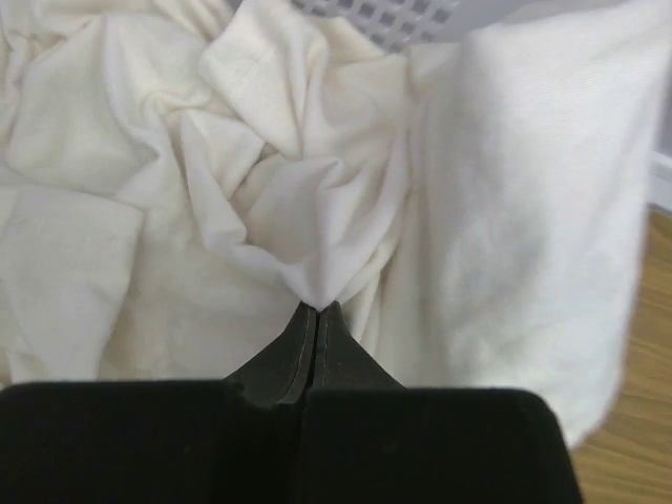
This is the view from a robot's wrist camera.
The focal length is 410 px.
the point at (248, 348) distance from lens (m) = 0.173
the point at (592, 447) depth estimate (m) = 0.265
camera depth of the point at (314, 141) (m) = 0.172
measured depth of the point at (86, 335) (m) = 0.156
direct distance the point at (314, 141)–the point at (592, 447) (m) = 0.264
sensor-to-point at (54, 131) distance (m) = 0.170
